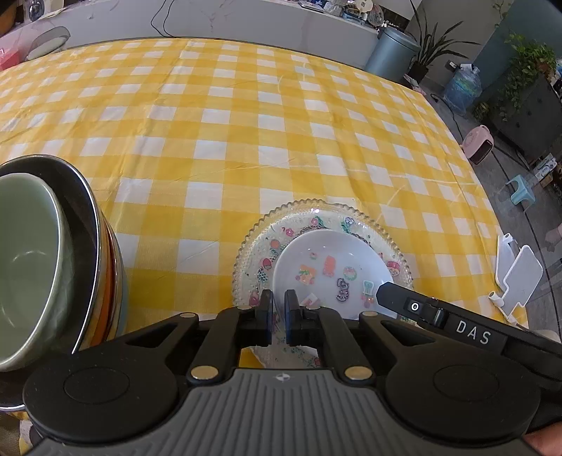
The distance from the camera to the point at x=374, y=165 is 29.0 cm.
The estimated depth of the point at x=489, y=175 from the camera is 131.3 cm.
The segment joining the point at x=290, y=56 and the point at x=293, y=24 has a length of 118.2 cm.
The point at x=290, y=56 appears at a camera distance of 39.3 cm.
The distance between the lens and the point at x=174, y=404 is 4.6 cm.
From the lens, the point at x=293, y=24 is about 116.3 cm away.
Seen from the camera, the point at x=422, y=342 lies at a depth of 7.3 cm.
The camera depth at the point at x=72, y=197 is 8.8 cm.
